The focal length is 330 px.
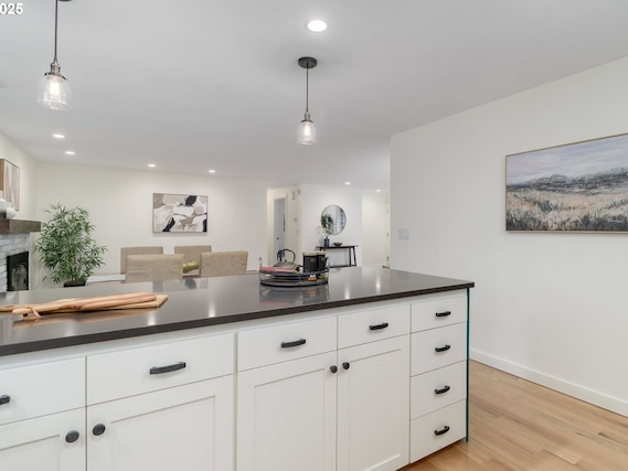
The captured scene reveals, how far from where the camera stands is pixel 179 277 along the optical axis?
3711mm

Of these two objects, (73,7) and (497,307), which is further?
(497,307)

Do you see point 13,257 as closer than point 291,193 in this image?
Yes

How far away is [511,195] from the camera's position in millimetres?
2747

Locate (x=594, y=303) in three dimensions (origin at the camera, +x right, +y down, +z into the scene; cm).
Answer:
(198, 48, 229)

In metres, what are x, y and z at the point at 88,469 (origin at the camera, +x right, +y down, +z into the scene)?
(-0.66, 0.68, 1.00)

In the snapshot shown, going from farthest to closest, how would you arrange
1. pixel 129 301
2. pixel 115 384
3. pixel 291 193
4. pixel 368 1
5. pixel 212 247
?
pixel 291 193
pixel 212 247
pixel 368 1
pixel 129 301
pixel 115 384

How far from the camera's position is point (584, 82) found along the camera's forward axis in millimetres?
2321

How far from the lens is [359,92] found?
2.71 m

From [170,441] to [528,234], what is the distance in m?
2.80

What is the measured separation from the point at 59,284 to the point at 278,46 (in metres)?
5.89

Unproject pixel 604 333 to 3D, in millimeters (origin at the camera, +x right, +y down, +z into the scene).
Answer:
(2008, 680, 2238)

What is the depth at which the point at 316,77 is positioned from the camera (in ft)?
8.12

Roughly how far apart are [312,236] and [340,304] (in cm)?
696

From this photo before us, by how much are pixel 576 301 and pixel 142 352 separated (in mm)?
2790

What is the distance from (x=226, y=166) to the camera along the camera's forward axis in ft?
19.8

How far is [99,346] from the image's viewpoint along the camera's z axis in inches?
40.2

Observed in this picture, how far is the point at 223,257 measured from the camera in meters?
4.21

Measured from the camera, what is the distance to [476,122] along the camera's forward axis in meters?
3.04

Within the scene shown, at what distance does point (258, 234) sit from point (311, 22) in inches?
247

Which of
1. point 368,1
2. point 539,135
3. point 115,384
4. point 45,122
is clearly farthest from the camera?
point 45,122

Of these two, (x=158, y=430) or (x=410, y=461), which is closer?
(x=158, y=430)

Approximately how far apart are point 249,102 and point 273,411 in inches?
101
